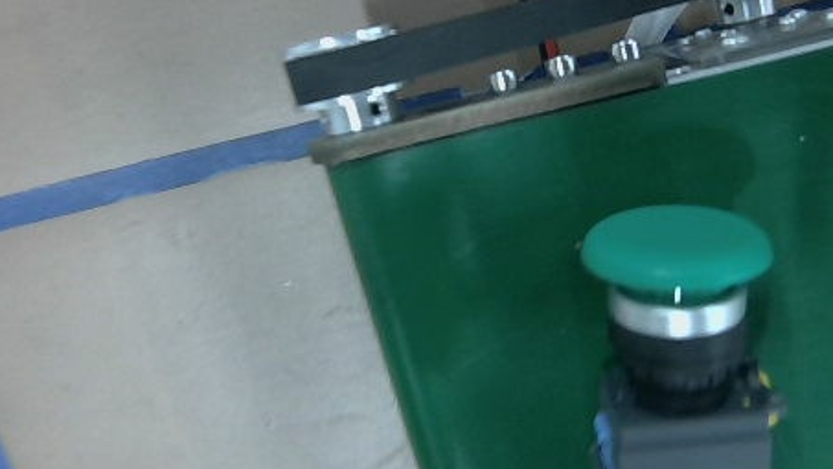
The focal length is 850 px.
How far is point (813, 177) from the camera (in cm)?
19.5
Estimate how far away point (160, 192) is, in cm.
25.7
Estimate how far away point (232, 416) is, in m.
0.274
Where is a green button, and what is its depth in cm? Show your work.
Position in the image: (661, 251)
Opposite edges: (581, 253), (771, 253)
Size in pixels = 771 − 581 = 190 px
True size ≈ 4.2 cm
Distance = focal length × true size ÷ size in pixels = 850 × 4.2 ÷ 190 = 18.8 cm
